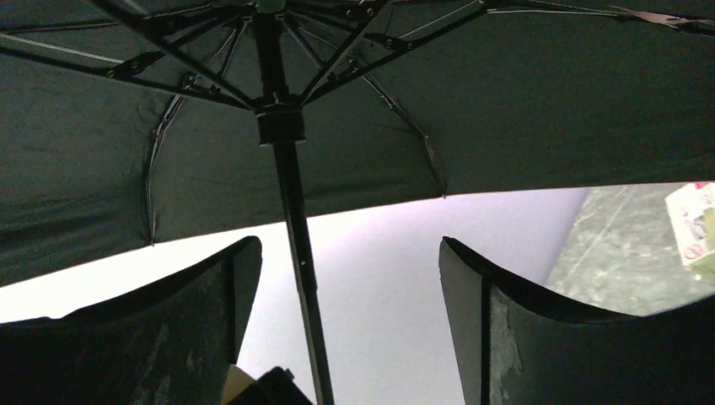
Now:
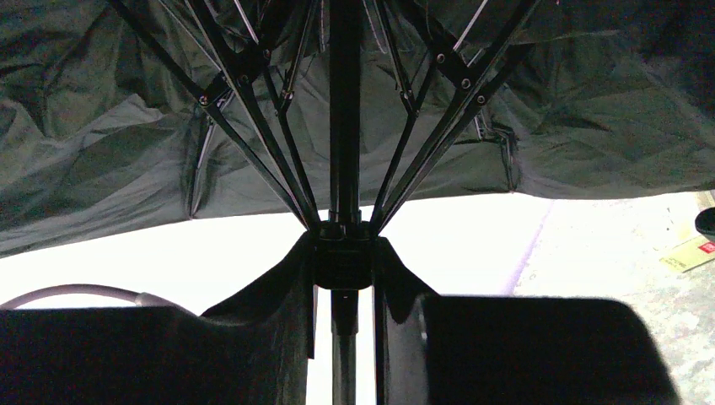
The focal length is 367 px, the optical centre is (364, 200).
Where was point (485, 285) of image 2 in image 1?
hidden
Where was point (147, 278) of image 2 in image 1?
hidden
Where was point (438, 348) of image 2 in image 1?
on the gripper
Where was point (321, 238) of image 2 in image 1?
moved
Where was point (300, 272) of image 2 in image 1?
on the gripper
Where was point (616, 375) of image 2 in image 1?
on the gripper
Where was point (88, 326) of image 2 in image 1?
on the gripper
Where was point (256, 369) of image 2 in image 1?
on the gripper
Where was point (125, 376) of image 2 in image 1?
on the gripper
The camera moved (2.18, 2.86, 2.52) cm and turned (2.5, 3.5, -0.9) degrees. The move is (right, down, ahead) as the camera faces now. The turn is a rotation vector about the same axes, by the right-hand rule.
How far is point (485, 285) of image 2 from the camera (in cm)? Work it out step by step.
Same point in image 1: hidden, so can't triangulate
Estimated depth ≈ 67.8 cm
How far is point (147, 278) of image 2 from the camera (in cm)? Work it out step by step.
Same point in image 1: hidden, so can't triangulate
Estimated depth ≈ 62.3 cm
